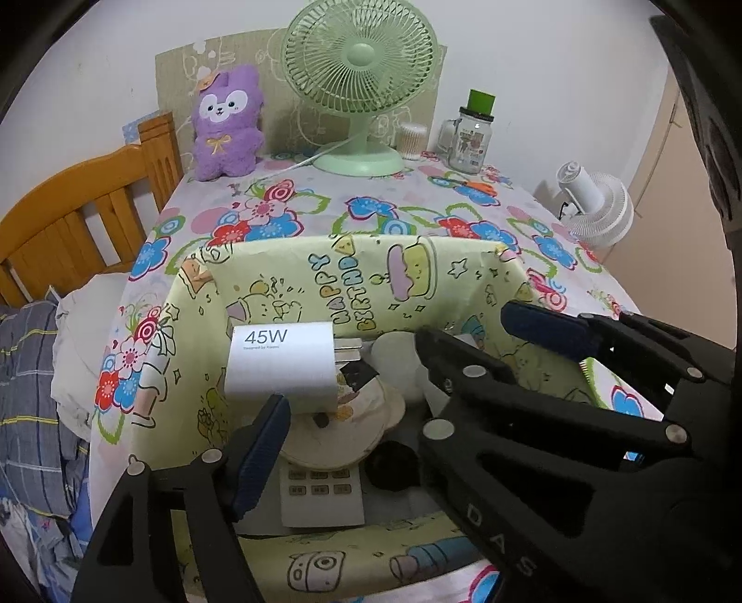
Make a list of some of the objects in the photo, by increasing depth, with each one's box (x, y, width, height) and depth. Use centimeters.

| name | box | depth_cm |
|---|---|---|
| white remote control | [278, 458, 87, 70] | 12.4 |
| white power adapter | [224, 322, 114, 95] | 13.3 |
| purple plush toy | [192, 65, 73, 116] | 35.4 |
| cotton swab container | [397, 123, 31, 37] | 48.4 |

